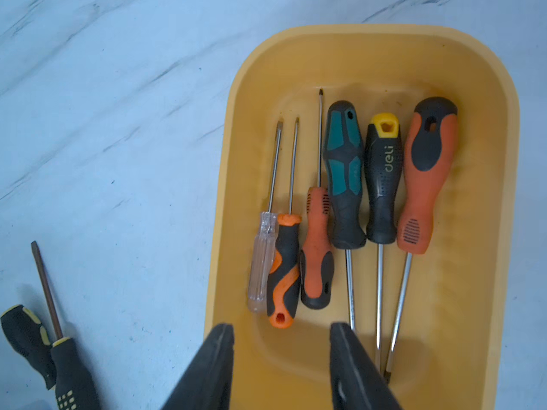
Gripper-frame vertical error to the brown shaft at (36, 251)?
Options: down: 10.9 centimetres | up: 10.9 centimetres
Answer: down: 10.9 centimetres
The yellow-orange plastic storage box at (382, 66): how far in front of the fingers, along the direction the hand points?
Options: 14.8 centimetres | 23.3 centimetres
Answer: 14.8 centimetres
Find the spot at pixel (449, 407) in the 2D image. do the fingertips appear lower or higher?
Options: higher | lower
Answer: higher
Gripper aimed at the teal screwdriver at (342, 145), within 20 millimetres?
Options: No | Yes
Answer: No
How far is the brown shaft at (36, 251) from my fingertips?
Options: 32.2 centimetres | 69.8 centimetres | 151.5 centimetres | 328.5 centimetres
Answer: 32.2 centimetres
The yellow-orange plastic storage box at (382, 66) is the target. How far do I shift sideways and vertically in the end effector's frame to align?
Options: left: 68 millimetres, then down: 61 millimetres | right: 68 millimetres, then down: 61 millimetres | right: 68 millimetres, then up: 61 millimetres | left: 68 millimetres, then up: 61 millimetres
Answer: right: 68 millimetres, then up: 61 millimetres
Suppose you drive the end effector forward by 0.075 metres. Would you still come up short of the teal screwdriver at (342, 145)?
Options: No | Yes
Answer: Yes
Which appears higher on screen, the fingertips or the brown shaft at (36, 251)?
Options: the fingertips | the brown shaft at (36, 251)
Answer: the brown shaft at (36, 251)
